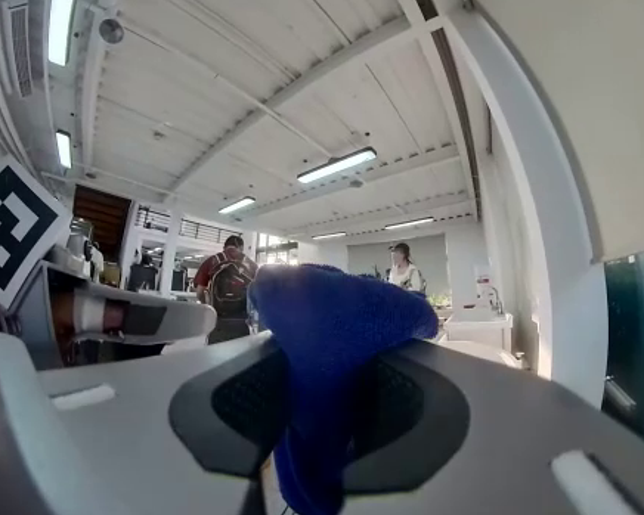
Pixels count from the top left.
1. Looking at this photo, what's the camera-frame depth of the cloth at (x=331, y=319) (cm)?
8.5 centimeters
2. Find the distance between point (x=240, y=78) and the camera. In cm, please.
162.0 centimeters
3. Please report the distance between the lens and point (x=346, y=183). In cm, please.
357.1 centimeters
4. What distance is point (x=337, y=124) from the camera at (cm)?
227.2 centimeters
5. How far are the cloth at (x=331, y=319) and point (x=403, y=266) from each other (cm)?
287.6 centimeters
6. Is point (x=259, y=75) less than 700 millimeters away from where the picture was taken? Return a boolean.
false
